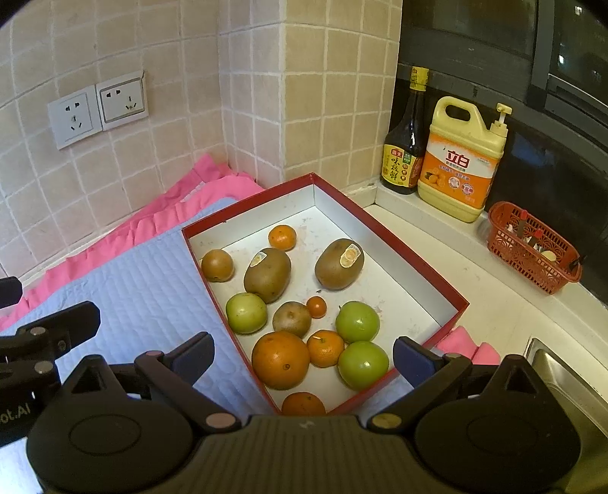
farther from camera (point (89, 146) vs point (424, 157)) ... point (424, 157)
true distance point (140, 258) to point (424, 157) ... 541mm
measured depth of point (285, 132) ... 371mm
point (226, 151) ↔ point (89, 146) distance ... 273mm
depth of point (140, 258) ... 408mm
